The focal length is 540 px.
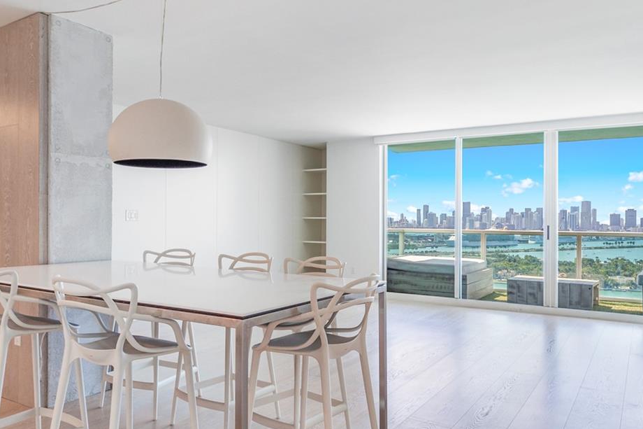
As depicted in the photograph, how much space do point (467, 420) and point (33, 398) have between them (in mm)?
2599

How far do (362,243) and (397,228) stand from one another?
56 centimetres

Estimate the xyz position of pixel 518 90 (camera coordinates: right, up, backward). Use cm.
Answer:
(180, 113, -514)

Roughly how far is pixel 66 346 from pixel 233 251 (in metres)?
5.66

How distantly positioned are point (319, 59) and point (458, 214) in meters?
3.96

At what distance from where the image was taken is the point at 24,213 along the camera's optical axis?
319 cm

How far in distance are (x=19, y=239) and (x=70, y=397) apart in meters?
1.03

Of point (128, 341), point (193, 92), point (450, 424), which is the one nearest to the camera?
point (128, 341)

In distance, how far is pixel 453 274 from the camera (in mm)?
7468

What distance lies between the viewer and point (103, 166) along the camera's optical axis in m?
3.49

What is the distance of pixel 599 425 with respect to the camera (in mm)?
3028

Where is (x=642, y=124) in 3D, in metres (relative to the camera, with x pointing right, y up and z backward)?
(3.63, 1.00, -6.39)

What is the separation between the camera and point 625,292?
651 centimetres

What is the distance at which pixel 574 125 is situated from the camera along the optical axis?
6.58m

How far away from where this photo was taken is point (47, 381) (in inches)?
122

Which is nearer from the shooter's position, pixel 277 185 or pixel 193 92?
pixel 193 92

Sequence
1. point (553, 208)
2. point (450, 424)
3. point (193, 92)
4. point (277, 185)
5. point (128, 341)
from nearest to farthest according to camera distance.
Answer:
1. point (128, 341)
2. point (450, 424)
3. point (193, 92)
4. point (553, 208)
5. point (277, 185)

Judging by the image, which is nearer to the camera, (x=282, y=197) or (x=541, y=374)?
(x=541, y=374)

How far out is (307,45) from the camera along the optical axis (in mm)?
3860

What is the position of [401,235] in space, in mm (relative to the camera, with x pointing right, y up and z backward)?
(1155, -318, -7947)

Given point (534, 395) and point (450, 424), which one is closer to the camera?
point (450, 424)

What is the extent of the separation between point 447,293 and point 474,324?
1.56m

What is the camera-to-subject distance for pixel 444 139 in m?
7.54
